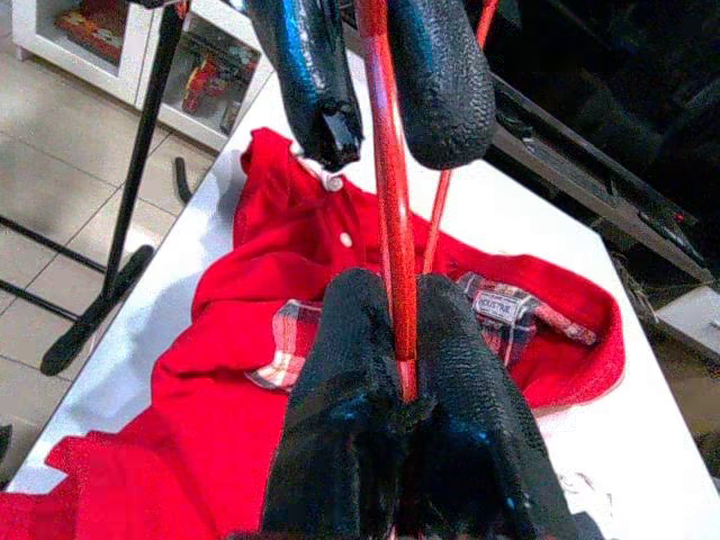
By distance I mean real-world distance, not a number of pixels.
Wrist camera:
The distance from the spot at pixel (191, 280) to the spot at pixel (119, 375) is 87 millimetres.
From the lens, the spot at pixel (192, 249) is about 345 millimetres away.
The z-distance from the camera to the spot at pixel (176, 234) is 346 millimetres.
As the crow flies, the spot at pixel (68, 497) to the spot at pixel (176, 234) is 188 millimetres.
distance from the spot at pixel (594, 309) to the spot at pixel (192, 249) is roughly 293 millimetres
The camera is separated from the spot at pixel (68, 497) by 211 millimetres.
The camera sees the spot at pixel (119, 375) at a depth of 264 millimetres.
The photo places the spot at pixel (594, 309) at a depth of 311 millimetres.
